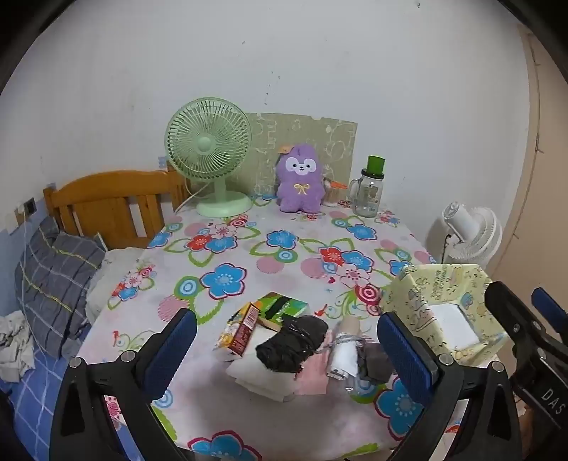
Query: So how far away from us is the spot at pixel (252, 119) in this picture?
Result: 60.3 centimetres
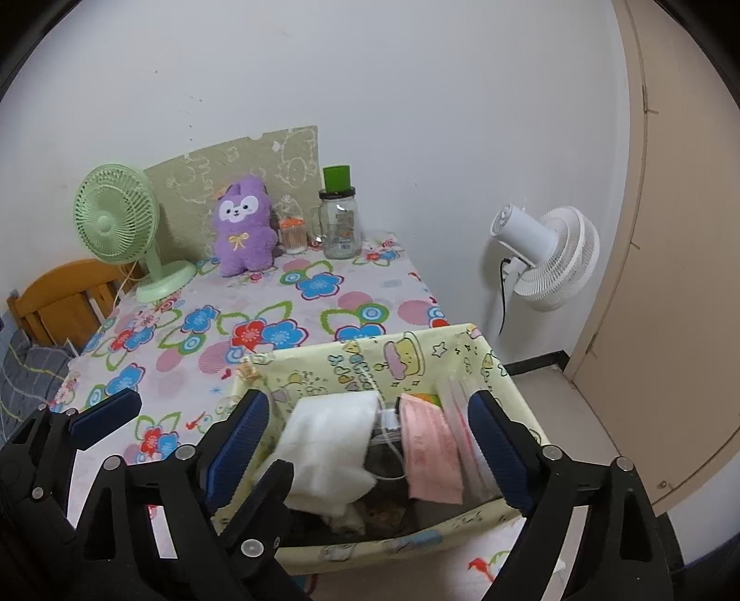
Query: So how far away from us is the spot at pixel (593, 371) in this picture?
Result: 96.8 centimetres
